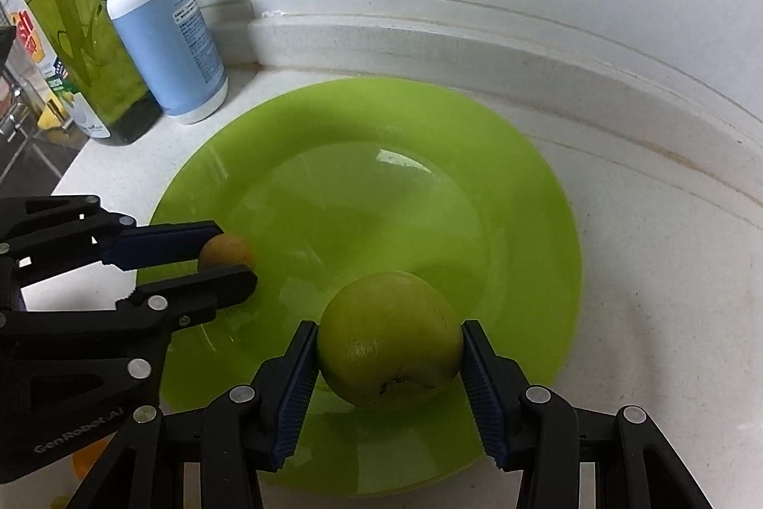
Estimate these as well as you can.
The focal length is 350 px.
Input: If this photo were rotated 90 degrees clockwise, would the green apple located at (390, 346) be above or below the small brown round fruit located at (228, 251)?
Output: Below
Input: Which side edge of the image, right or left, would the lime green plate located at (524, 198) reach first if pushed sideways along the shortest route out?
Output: Right
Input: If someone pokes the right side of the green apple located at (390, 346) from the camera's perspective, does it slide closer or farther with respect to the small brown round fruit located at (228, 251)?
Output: Closer
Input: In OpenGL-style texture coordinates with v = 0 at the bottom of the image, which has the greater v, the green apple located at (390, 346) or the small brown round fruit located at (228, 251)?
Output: The small brown round fruit
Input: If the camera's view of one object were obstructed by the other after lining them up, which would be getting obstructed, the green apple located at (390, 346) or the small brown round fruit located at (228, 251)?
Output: The small brown round fruit
